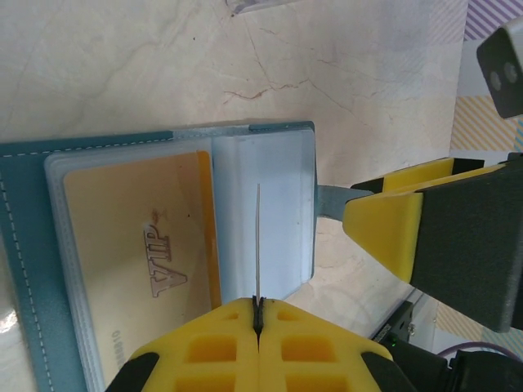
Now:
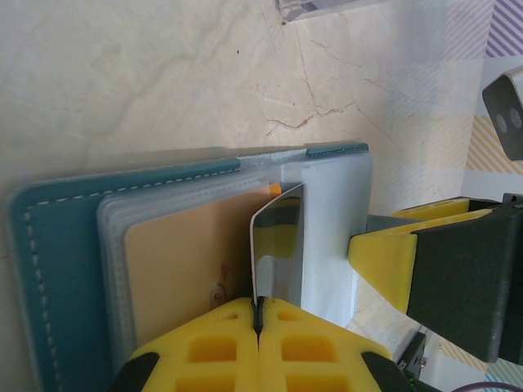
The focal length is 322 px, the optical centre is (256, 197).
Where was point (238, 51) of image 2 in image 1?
[194, 38]
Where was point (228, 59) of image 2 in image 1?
[186, 44]
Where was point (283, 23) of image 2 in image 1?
[232, 15]
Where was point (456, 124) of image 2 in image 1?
[432, 103]
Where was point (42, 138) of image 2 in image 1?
[53, 97]
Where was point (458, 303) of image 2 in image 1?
moved
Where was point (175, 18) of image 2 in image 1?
[142, 15]
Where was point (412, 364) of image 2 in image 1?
[397, 328]
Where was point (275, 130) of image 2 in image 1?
[232, 99]
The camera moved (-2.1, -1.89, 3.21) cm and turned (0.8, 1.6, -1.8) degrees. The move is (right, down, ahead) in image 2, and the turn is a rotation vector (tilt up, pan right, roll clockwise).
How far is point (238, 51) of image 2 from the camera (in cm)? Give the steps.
Match in image 1: (194, 38)
Lens distortion: small
Corrected for the turn = (194, 38) rotated by (-0.8, -1.6, 1.8) degrees = (190, 41)
Parallax in x = 190 − 238 = -48 px
Pixels from centre = 190 − 256 = -66 px
Depth = (focal length × move right − pixels from centre × move ahead) / parallax = (322 × (-2.1) − (-66) × 3.21) / (-48) = (-676.2 − (-211.86)) / (-48) = -464.34 / (-48) = 9.7 cm
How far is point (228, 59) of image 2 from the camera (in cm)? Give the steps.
Match in image 1: (186, 44)
Lens distortion: small
Corrected for the turn = (186, 44) rotated by (-0.8, -1.6, 1.8) degrees = (182, 46)
Parallax in x = 182 − 228 = -46 px
Pixels from centre = 182 − 256 = -74 px
Depth = (focal length × move right − pixels from centre × move ahead) / parallax = (322 × (-2.1) − (-74) × 3.21) / (-46) = (-676.2 − (-237.54)) / (-46) = -438.66 / (-46) = 9.5 cm
